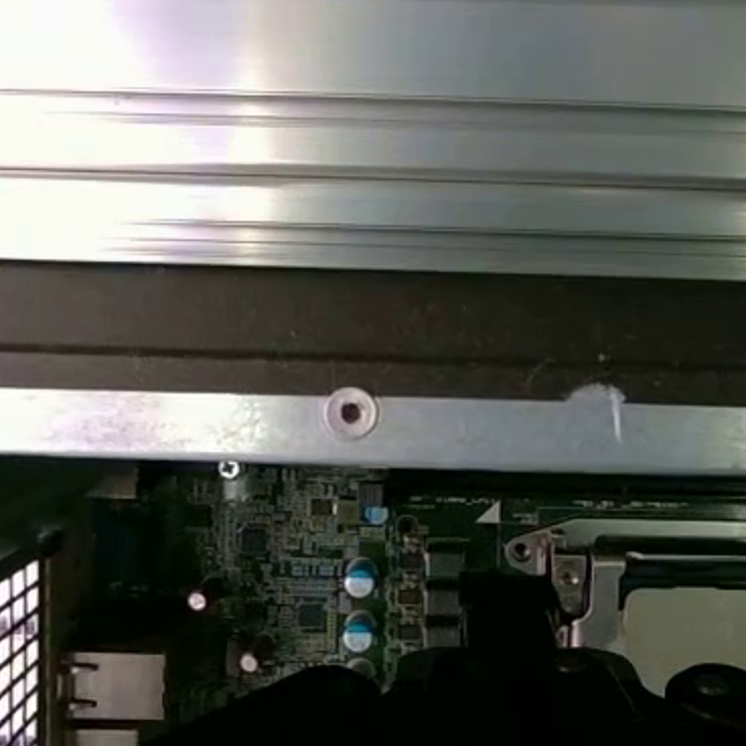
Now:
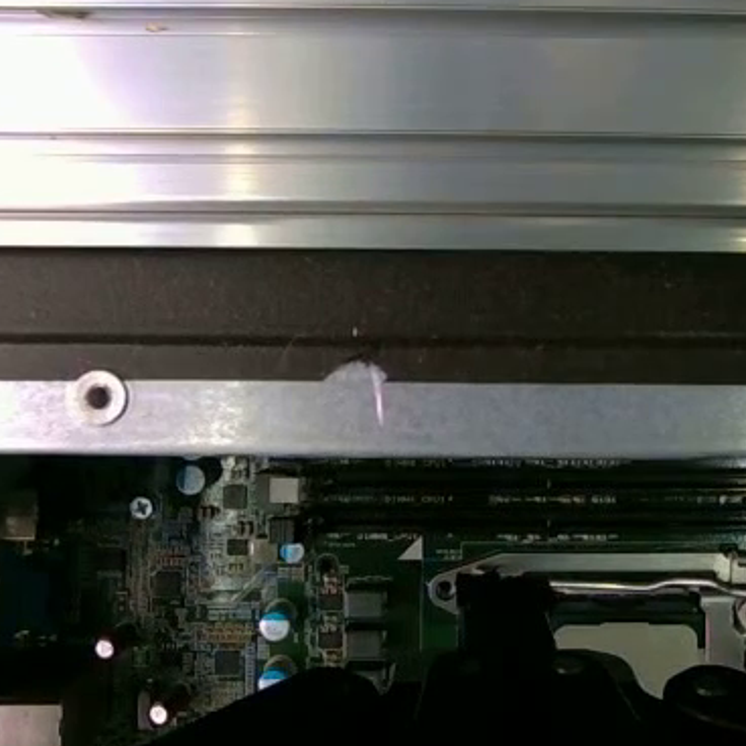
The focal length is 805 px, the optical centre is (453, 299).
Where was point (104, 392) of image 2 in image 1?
[356, 407]
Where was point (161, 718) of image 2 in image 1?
[251, 667]
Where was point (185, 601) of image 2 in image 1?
[270, 557]
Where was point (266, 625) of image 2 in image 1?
[351, 582]
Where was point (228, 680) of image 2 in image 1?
[310, 631]
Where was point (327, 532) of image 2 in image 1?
[409, 495]
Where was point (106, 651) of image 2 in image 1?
[198, 604]
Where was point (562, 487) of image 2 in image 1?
hidden
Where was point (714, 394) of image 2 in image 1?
out of view
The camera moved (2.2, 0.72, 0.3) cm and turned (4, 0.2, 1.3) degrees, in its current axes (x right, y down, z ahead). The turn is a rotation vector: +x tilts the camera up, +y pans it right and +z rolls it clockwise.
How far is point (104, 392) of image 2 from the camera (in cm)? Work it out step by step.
In image 1: (356, 407)
Lens distortion: small
Without the rotation = (356, 407) rotated by (-4, -0.2, -1.3) degrees = (355, 467)
Parallax in x = 355 - 104 = 251 px
Pixels from centre = 355 - 453 = -98 px
Depth = (focal length * move right - pixels from centre * move ahead) / parallax = (805 * 2.2 - (-98) * 0.3) / 251 = (1771 - (-29.4)) / 251 = 1800.4 / 251 = 7.2 cm
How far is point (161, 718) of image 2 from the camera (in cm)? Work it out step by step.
In image 1: (251, 667)
Lens distortion: small
Without the rotation = (251, 667) rotated by (-4, -0.2, -1.3) degrees = (250, 742)
Parallax in x = 250 - 161 = 89 px
Pixels from centre = 250 - 453 = -203 px
Depth = (focal length * move right - pixels from centre * move ahead) / parallax = (805 * 2.2 - (-203) * 0.3) / 89 = (1771 - (-60.9)) / 89 = 1831.9 / 89 = 20.6 cm
